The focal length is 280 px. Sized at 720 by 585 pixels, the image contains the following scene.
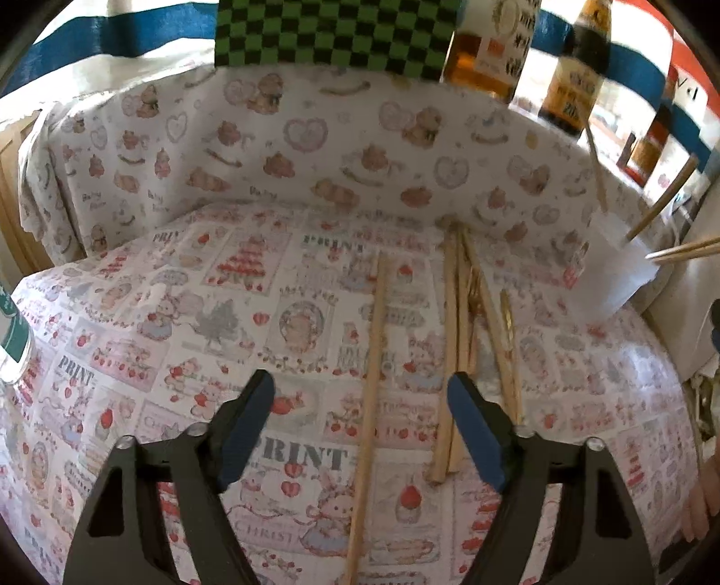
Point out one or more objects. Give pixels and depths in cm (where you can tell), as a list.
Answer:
- thin gold utensil [509,315]: 20.6 cm
- green-labelled bottle [14,338]
- single wooden chopstick [371,396]: 14.7 cm

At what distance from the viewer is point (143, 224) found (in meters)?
0.256

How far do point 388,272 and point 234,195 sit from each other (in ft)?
0.567

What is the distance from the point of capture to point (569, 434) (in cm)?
13.9

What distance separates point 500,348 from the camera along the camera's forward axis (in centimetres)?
18.2

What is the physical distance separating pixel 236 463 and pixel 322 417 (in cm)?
7.3

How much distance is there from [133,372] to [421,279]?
22.0 cm

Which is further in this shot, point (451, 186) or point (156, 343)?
point (451, 186)

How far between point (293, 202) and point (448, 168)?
0.497 feet

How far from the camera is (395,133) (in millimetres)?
199

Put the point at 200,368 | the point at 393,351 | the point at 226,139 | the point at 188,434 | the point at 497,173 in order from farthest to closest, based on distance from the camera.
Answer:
the point at 497,173 > the point at 226,139 > the point at 393,351 > the point at 200,368 > the point at 188,434

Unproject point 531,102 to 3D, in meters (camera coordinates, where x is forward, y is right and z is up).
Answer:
(0.238, 0.227, 0.259)

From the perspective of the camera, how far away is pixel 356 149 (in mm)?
210

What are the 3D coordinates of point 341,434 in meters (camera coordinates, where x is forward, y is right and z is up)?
(0.130, -0.009, -0.069)

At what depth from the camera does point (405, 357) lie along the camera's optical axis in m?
0.168

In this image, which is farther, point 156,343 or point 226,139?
point 226,139

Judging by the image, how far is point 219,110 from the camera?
17.5 cm

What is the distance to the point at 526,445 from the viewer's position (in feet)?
0.198
